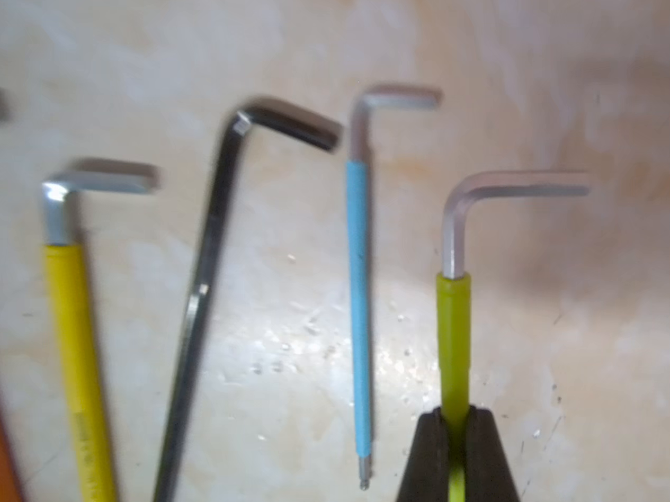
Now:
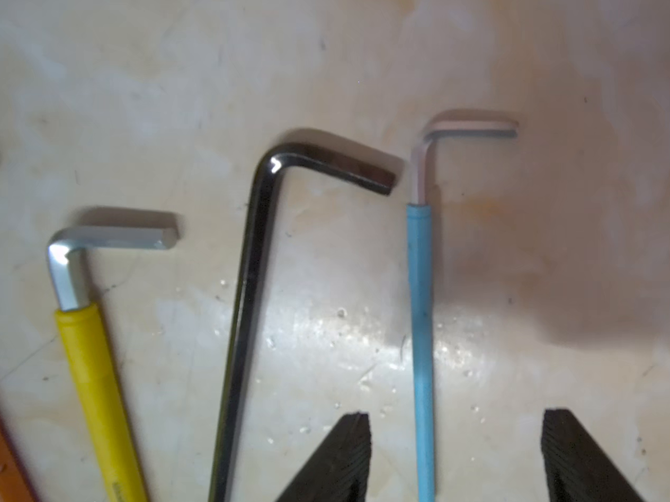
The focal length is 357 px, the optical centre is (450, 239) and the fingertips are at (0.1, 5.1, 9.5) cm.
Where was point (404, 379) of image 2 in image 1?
[344, 321]
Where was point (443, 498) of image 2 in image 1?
[380, 443]
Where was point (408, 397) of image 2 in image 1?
[347, 339]
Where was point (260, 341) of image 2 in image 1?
[219, 283]
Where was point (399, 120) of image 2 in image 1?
[341, 91]
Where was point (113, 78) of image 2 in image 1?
[113, 51]
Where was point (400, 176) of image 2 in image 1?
[341, 137]
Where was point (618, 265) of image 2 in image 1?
[525, 221]
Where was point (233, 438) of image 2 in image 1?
[191, 376]
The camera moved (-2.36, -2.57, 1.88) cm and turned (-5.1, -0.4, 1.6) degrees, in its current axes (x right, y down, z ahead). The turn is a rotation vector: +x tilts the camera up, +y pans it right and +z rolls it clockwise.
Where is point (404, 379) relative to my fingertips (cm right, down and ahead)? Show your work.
Match in image 1: (344, 321)
Lens distortion: small
Corrected for the turn = (344, 321) rotated by (5.1, 0.4, -1.6) degrees = (350, 291)
Shift in y = 291 - 379 = -88 px
Pixels from centre = 291 - 239 = 52 px
Depth = (focal length · move down - pixels from centre · move ahead) / shift = (357 · (-2.57) - 52 · 1.88) / (-88) = (-917.49 - 97.76) / (-88) = -1015.25 / (-88) = 11.5 cm
Right of the camera ≈ -1.5 cm
Down from the camera ≈ 4.2 cm
From the fingertips = (right, down, depth) - fingertips = (-1.5, 4.2, 11.5) - (0.1, 5.1, 9.5) = (-1.6, -0.9, 2.0) cm
Between the fingers? no
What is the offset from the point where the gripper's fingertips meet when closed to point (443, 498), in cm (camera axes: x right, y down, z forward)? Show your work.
Match in image 1: (380, 443)
Lens distortion: small
Corrected for the turn = (380, 443) rotated by (5.1, 0.4, -1.6) degrees = (391, 404)
Shift in y = 404 - 498 = -94 px
Pixels from centre = 404 - 239 = 165 px
Depth = (focal length · move down - pixels from centre · move ahead) / shift = (357 · (-2.57) - 165 · 1.88) / (-94) = (-917.49 - 310.2) / (-94) = -1227.69 / (-94) = 13.1 cm
Right of the camera ≈ -0.3 cm
Down from the camera ≈ 8.9 cm
From the fingertips = (right, down, depth) - fingertips = (-0.3, 8.9, 13.1) - (0.1, 5.1, 9.5) = (-0.4, 3.8, 3.6) cm
Between the fingers? no
